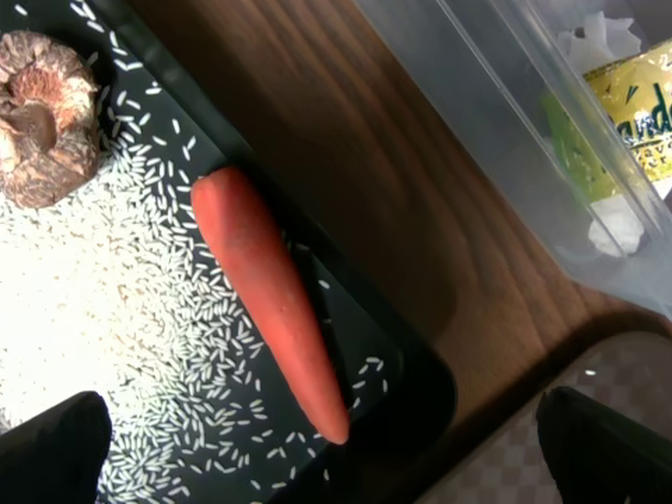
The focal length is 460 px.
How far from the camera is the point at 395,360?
0.232 m

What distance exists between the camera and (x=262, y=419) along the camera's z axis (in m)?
0.222

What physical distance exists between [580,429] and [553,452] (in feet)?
0.042

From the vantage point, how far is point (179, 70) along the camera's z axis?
0.177 metres

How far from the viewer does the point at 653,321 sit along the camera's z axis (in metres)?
0.267

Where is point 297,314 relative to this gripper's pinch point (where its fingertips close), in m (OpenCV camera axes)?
(-0.013, -0.007, 0.101)

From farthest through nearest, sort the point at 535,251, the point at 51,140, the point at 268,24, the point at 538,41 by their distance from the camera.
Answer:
the point at 535,251
the point at 268,24
the point at 51,140
the point at 538,41

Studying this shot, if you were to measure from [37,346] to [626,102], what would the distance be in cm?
27.5

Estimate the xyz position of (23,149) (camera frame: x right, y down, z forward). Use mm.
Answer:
(-114, -38, 162)

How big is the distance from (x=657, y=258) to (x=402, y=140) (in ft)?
0.375

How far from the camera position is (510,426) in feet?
0.835

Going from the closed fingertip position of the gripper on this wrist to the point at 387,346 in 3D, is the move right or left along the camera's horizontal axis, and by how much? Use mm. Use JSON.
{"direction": "right", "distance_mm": 29}

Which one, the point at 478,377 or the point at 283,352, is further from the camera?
the point at 478,377

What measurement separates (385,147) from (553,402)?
0.150m

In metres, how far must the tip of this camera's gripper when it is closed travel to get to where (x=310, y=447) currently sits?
0.150

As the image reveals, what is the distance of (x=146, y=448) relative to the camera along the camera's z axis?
0.698 feet

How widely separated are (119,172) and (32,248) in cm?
4.9

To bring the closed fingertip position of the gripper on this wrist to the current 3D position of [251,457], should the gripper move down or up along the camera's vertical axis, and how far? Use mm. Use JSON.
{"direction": "down", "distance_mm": 68}

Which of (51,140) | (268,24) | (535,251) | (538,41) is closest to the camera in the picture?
(538,41)

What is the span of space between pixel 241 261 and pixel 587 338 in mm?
200

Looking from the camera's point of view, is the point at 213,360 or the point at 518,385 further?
the point at 518,385

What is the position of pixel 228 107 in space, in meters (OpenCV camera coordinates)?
(-0.048, -0.064, 0.200)

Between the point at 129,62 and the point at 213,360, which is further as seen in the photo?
the point at 213,360

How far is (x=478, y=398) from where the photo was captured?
0.821 feet

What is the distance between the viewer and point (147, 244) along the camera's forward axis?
0.650ft

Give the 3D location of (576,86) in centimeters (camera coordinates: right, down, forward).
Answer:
(6.5, -4.5, 12.4)

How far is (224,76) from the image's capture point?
0.649 feet
